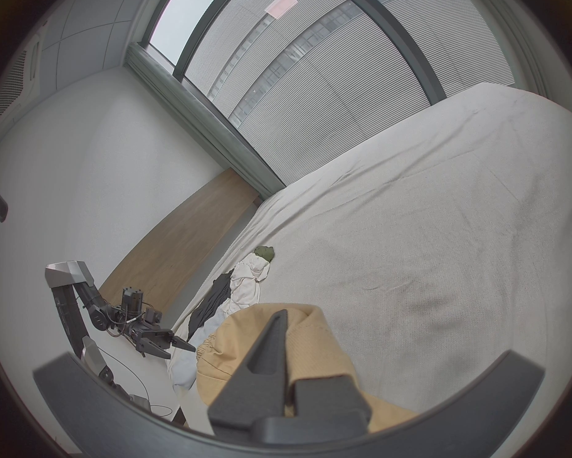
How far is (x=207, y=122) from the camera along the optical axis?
111.3 cm

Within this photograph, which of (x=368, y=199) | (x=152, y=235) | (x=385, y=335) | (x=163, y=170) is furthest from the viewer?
(x=163, y=170)

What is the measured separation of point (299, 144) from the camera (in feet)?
3.928

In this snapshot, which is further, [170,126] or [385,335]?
[170,126]

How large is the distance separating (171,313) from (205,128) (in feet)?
4.699

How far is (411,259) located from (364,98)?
113.1 centimetres

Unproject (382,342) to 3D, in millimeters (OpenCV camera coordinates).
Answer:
(128, 151, 164)

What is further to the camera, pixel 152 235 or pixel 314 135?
pixel 314 135

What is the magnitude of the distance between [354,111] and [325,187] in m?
0.693

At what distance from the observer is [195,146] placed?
1.302 meters

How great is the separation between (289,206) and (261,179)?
643 mm

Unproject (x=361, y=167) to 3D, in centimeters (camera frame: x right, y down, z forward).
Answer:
(31.5, -25.8, 60.3)

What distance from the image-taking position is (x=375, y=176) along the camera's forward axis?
1.545 feet

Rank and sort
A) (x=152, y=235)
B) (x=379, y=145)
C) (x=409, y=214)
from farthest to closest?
(x=152, y=235), (x=379, y=145), (x=409, y=214)

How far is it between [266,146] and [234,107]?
0.463 meters

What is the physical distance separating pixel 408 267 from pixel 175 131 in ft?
6.072

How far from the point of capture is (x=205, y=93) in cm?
112.4

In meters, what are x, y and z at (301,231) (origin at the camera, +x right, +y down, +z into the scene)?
(0.054, 0.008, 0.567)

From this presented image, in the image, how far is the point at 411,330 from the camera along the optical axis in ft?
0.485

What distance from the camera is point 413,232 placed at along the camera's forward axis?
0.802 ft

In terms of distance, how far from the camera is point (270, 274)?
503 mm

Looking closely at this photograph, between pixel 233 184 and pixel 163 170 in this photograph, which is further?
pixel 233 184

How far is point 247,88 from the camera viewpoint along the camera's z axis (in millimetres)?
1007
